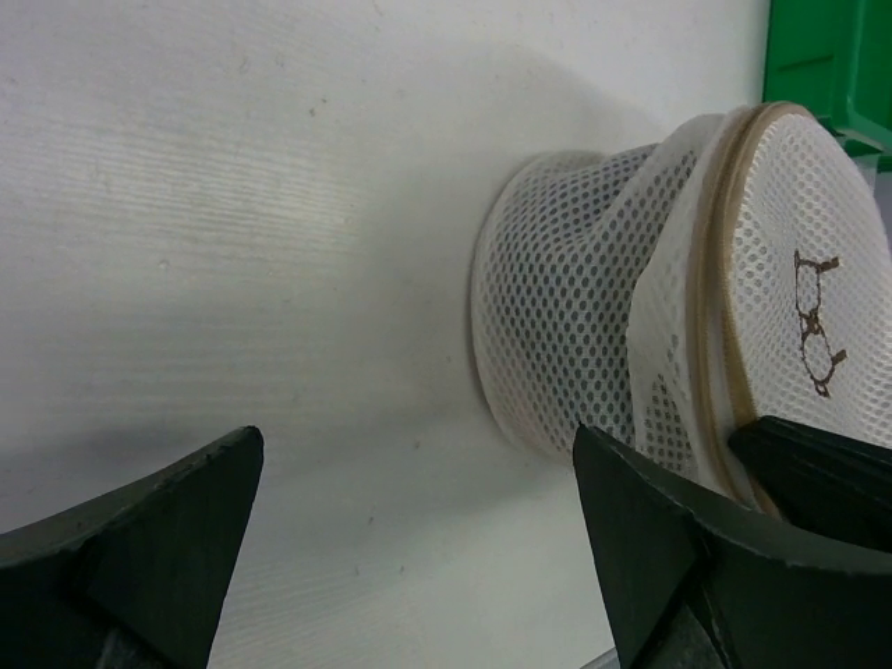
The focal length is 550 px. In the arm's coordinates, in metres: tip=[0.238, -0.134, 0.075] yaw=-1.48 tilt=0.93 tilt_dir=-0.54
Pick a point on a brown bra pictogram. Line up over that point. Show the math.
Brown bra pictogram: pixel (810, 312)
Where the gripper would land: (314, 384)
Gap right in the picture ≈ 0.135 m
Gap up in the picture ≈ 0.029 m
Picture right, in the arm's axes = (cos(yaw), sin(yaw)) = (cos(-1.48), sin(-1.48)) = (0.091, -0.996)
Picture up, in the arm's axes = (-sin(yaw), cos(yaw)) = (0.996, 0.091)
Move = gap right * picture right + gap up * picture up = 0.135 * (0.091, -0.996) + 0.029 * (0.996, 0.091) = (0.041, -0.132) m
Target = tip + move = (0.238, -0.134) + (0.041, -0.132) = (0.279, -0.266) m
Length of the move = sqrt(0.041^2 + (-0.132)^2) = 0.138 m
Lined up before the move (within 0.02 m)? 0.138 >= 0.02, so no
